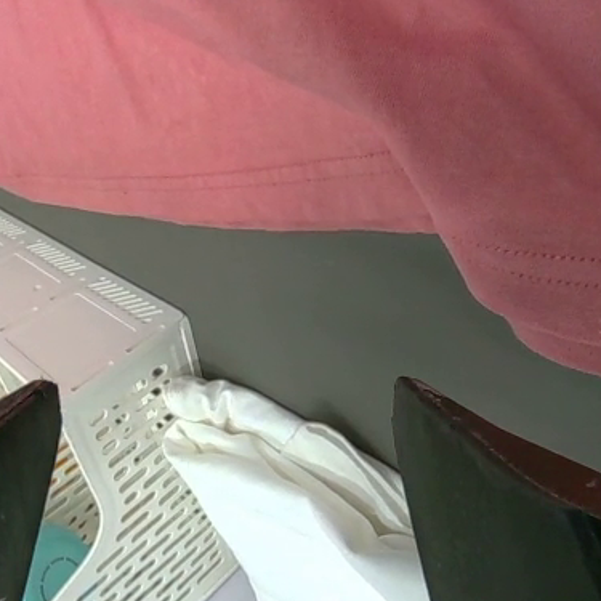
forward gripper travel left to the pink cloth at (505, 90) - 52mm
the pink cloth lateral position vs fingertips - right by 65mm
